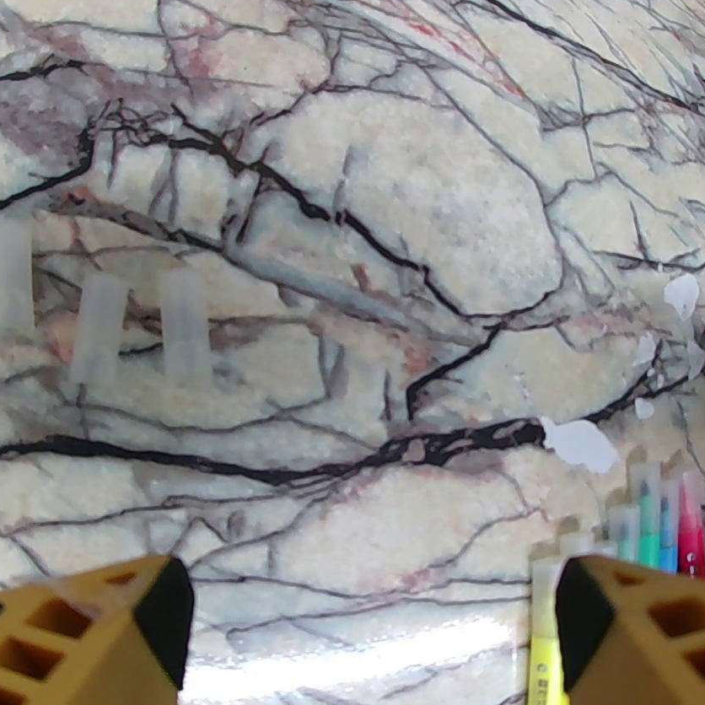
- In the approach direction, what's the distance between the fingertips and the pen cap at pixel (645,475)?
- about 11.6cm
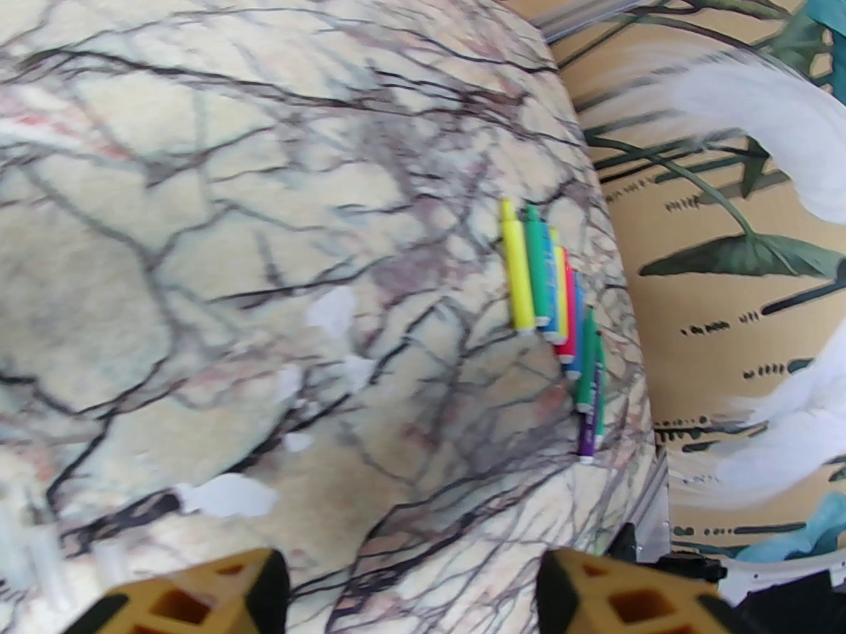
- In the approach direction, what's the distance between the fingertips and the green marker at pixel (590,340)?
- about 34.7cm
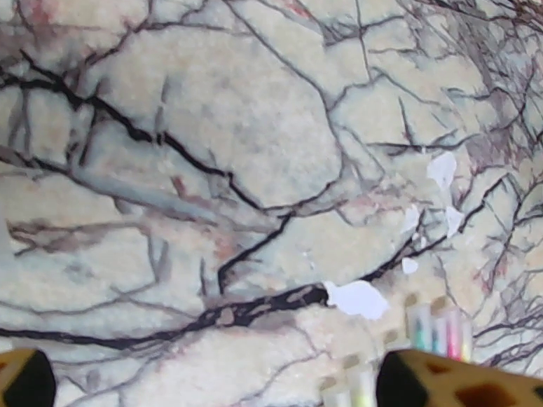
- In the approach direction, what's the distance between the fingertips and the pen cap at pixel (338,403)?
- about 6.9cm
